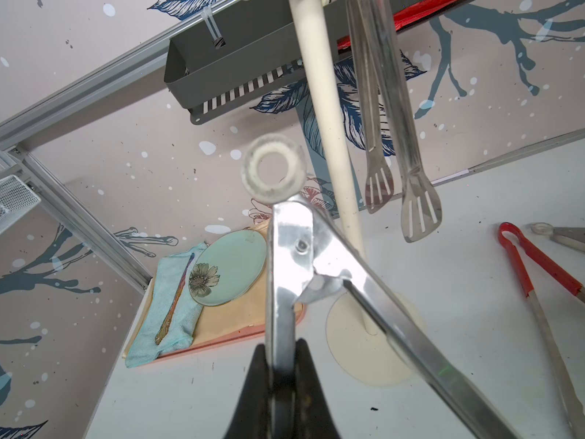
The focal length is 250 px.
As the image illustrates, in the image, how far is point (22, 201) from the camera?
0.394 m

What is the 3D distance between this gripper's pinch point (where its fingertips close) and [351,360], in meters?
0.317

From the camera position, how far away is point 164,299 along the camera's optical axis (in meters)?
0.556

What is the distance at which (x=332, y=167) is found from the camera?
21.2 centimetres

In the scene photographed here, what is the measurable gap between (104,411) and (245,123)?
568mm

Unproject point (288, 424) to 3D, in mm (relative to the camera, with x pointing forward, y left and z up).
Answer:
(76, 2, -58)

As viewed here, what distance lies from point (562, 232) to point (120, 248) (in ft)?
2.874

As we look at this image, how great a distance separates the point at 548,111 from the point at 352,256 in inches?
28.35

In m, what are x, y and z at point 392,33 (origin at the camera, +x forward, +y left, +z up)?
(0.168, -0.066, 0.117)

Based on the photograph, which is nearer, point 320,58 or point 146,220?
point 320,58

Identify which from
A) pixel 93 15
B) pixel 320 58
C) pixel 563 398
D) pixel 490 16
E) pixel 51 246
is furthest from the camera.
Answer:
pixel 51 246

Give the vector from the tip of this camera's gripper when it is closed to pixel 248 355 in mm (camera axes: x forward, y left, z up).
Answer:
(323, 69, -167)

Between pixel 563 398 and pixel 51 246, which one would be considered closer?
pixel 563 398

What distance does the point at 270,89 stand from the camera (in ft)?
1.031

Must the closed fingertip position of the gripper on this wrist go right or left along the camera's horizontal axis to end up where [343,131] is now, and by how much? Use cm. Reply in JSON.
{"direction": "right", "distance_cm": 4.6}

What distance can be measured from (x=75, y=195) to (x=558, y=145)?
3.373ft

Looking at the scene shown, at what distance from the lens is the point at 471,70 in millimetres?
493

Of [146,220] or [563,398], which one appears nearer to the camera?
[563,398]

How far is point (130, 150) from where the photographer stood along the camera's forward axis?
0.492 metres

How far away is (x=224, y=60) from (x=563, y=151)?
2.108ft

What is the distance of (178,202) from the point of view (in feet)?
1.896

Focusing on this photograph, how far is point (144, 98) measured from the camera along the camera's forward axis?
44.2 centimetres

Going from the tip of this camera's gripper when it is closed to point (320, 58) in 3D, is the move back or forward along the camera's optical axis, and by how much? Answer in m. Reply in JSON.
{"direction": "forward", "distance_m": 0.067}

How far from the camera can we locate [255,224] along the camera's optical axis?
633 millimetres

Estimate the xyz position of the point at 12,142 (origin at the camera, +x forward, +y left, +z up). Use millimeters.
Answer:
(411, 517, 133)

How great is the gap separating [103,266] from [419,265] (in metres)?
0.711

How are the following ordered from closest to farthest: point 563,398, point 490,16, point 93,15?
1. point 563,398
2. point 93,15
3. point 490,16
